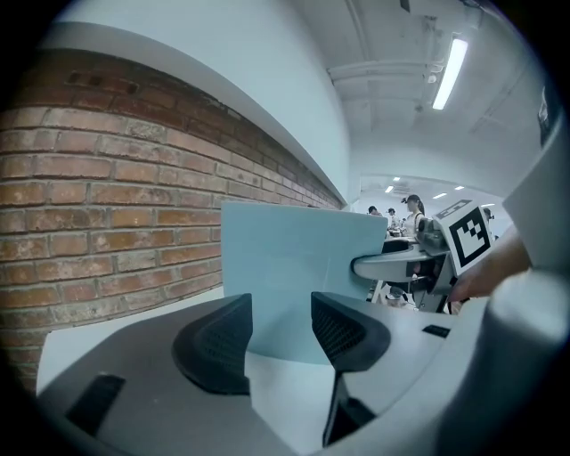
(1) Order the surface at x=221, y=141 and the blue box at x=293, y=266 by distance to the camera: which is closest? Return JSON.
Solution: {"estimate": "blue box at x=293, y=266"}
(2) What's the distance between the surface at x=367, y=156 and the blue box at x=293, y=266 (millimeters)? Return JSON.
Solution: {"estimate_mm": 3209}
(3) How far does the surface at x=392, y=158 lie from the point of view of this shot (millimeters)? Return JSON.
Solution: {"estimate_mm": 2048}
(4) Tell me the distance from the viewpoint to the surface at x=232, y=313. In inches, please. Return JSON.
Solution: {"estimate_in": 3}
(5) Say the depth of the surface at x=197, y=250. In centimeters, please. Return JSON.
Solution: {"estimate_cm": 41}
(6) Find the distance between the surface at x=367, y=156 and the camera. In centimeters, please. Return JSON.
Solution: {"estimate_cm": 231}
